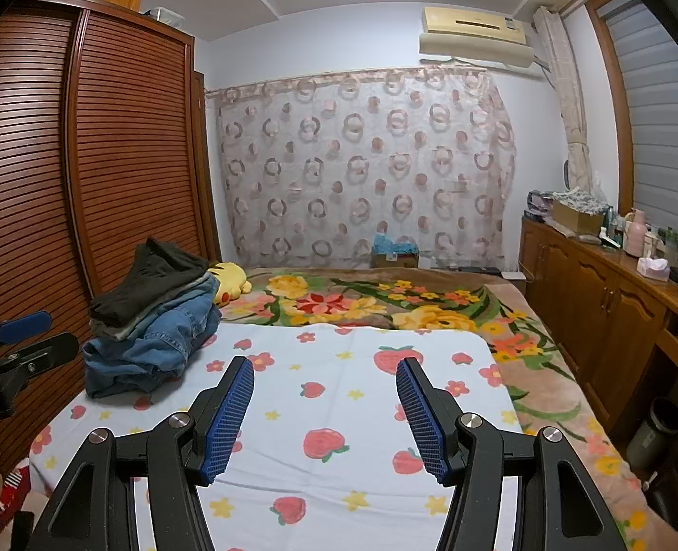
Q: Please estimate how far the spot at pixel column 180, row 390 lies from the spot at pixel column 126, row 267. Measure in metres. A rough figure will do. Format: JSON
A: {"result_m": 0.75}
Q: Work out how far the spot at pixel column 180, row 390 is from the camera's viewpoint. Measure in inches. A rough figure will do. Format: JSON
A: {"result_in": 15}
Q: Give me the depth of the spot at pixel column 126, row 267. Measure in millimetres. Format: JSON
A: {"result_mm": 866}
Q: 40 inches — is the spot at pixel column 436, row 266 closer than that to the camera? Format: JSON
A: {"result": false}
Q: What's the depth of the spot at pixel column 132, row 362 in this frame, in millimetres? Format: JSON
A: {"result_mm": 337}
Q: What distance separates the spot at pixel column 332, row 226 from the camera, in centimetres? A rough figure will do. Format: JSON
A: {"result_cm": 218}
